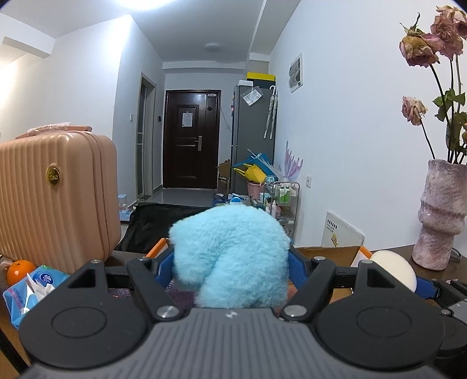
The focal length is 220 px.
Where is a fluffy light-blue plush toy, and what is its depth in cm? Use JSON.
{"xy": [231, 250], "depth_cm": 12.2}
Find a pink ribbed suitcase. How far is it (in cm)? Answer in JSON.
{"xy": [52, 198], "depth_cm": 22.7}
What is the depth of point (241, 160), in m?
2.788
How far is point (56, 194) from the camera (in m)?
0.227
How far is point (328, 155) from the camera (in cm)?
133.0
